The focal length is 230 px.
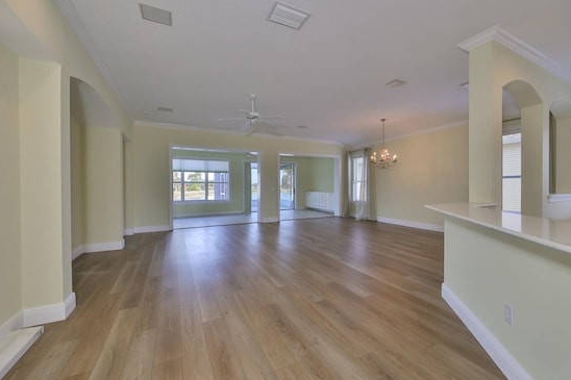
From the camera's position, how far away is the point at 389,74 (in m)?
3.08

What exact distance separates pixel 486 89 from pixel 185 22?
9.41 ft

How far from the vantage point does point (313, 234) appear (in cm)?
519

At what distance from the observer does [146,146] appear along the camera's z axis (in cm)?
532

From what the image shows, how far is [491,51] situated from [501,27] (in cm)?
19

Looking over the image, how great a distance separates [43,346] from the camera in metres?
1.51

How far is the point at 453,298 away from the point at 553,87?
308 cm

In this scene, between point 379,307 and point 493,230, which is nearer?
point 493,230

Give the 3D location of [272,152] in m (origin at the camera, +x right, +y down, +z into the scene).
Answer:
(-0.42, -1.13, 6.82)

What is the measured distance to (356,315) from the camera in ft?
6.41

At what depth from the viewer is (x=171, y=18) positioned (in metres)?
1.98

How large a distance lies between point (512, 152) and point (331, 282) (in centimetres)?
489

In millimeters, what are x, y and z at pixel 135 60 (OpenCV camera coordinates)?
(-1809, -1555, 2651)

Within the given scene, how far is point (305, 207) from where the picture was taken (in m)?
10.7

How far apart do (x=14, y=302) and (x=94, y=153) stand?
2628mm

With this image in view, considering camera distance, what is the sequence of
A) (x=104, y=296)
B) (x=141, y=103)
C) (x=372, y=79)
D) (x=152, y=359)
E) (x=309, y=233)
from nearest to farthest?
(x=152, y=359)
(x=104, y=296)
(x=372, y=79)
(x=141, y=103)
(x=309, y=233)

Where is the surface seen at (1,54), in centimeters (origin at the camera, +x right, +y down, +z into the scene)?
(-200, -95, 151)

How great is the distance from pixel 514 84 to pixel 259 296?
11.7ft

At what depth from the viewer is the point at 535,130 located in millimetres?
2885

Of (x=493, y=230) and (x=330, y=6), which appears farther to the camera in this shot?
(x=330, y=6)

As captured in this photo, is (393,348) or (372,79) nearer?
(393,348)

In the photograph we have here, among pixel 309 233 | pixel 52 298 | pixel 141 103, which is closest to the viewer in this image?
pixel 52 298

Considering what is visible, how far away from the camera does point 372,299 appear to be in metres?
2.24
